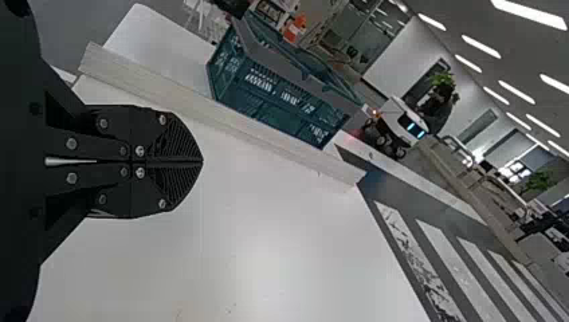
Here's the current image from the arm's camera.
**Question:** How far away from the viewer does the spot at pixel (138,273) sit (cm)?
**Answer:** 26.3 cm.

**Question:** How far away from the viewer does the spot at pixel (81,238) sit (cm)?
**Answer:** 25.5 cm.

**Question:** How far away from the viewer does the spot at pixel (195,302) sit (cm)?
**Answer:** 27.4 cm.

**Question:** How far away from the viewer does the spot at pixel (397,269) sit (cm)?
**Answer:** 55.2 cm.

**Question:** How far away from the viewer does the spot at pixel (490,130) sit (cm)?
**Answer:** 1011.8 cm.

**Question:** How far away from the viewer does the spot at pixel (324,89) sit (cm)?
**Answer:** 60.4 cm.

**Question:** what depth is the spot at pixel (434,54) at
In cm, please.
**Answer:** 881.5 cm.

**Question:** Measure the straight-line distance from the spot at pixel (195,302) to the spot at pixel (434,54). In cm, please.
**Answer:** 1022.0 cm.

